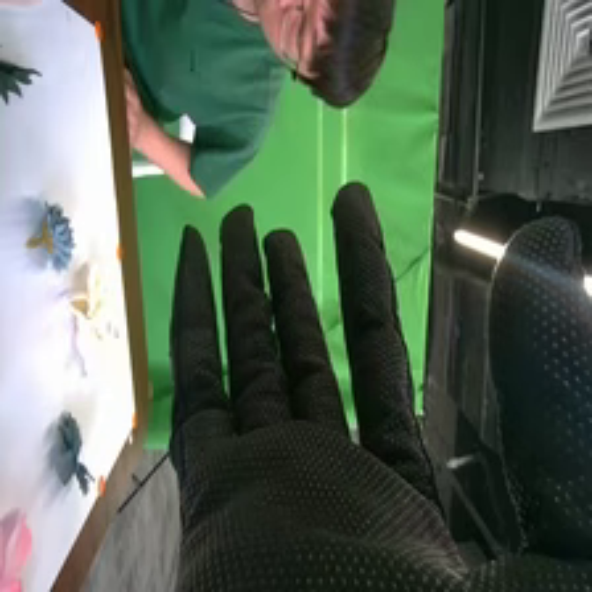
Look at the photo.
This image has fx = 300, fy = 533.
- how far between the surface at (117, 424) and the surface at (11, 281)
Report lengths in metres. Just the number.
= 0.17
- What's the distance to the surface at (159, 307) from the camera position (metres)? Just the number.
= 1.36
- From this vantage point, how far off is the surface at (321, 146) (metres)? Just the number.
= 1.35
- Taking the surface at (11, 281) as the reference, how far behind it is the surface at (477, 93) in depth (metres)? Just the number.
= 2.07
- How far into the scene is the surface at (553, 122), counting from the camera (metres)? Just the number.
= 1.67
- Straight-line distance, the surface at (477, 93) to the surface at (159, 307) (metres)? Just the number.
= 2.40
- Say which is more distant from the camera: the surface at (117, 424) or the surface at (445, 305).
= surface at (445, 305)
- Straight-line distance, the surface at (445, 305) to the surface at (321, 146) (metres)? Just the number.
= 1.89
